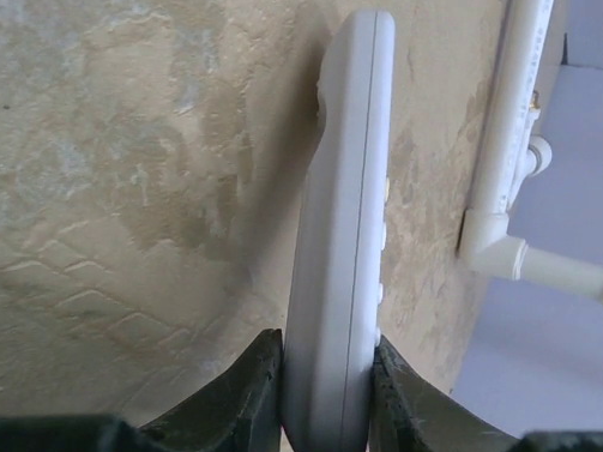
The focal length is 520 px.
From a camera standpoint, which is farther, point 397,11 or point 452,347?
point 452,347

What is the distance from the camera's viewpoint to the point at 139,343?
13.6 cm

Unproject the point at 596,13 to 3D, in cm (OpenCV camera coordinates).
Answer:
(37.8, -27.2, 65.5)

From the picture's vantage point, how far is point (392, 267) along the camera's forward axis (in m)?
0.29

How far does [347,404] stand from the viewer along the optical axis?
4.50 inches

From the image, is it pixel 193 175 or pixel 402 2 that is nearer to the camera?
pixel 193 175

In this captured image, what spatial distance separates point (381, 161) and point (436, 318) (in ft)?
0.99

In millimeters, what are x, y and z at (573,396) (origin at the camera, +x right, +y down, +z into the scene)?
(309, 193, 561)

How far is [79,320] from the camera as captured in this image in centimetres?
11.9

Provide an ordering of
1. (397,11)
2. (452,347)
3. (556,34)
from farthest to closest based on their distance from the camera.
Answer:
(556,34)
(452,347)
(397,11)

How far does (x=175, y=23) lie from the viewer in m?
0.12

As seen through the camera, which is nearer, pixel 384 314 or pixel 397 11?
pixel 397 11

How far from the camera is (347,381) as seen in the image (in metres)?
0.12

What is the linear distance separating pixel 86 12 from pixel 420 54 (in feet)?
0.61

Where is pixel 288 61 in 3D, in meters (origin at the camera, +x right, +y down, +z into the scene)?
(-0.004, -0.051, 0.165)

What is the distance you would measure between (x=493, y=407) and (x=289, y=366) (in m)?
0.54

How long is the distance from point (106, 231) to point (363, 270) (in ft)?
0.20

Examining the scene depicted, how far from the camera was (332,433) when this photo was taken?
0.369 feet

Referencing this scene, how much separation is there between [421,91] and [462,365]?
1.292ft

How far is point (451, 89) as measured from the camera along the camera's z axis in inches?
12.23

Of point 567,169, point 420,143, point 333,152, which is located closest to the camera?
point 333,152

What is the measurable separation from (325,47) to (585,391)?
21.67 inches

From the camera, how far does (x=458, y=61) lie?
0.31 metres
